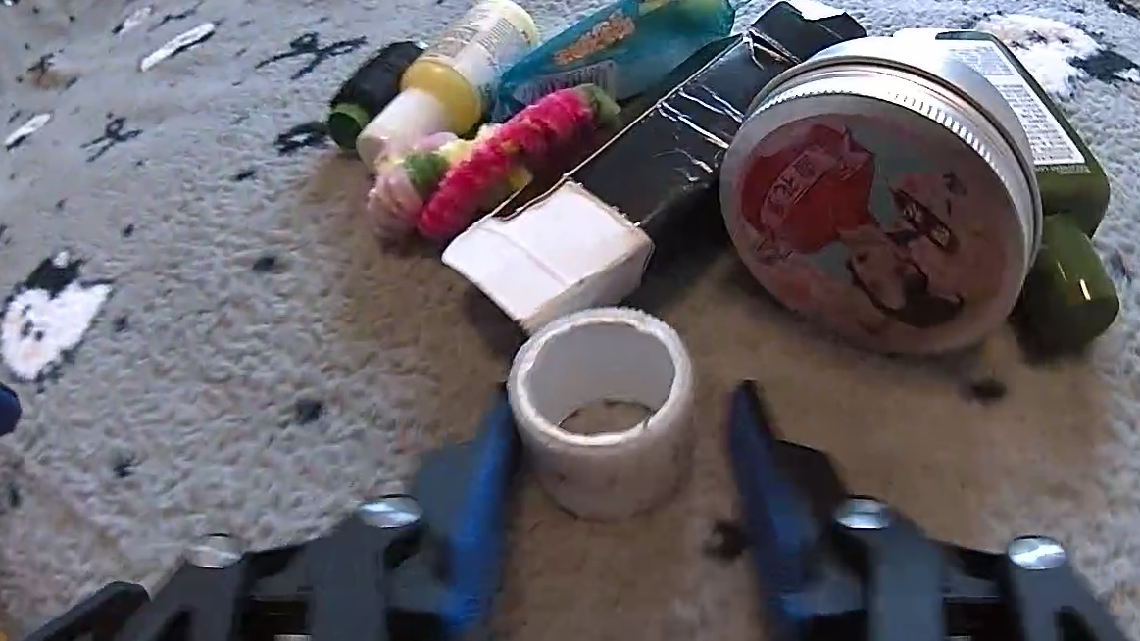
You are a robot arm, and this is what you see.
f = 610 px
Edge to edge, the white tape roll spans 3 cm.
The straight-line distance between the green bottle at (x=1070, y=304) and the white tape roll at (x=608, y=353) is 10 cm.
The distance from the camera to the white tape roll is 12 cm.
